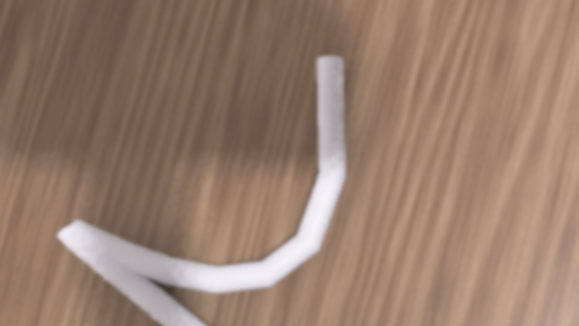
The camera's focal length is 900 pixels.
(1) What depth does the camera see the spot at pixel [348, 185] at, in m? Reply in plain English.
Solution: 0.163 m, roughly.
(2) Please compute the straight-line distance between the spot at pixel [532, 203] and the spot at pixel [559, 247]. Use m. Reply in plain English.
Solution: That's roughly 0.009 m.
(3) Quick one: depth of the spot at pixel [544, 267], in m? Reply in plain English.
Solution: That's 0.152 m.
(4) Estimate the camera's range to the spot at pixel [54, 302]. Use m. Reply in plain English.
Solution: Maybe 0.174 m.
